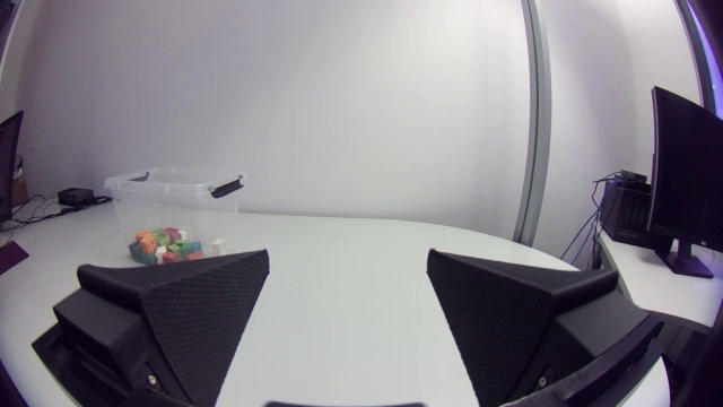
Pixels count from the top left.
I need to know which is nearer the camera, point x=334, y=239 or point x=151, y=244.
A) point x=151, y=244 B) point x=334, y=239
A)

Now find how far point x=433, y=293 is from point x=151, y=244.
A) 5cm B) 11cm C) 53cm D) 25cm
C)

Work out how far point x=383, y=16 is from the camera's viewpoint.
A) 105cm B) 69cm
B)

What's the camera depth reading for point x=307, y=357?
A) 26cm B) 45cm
A)

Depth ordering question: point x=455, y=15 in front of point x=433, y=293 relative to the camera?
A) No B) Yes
A)

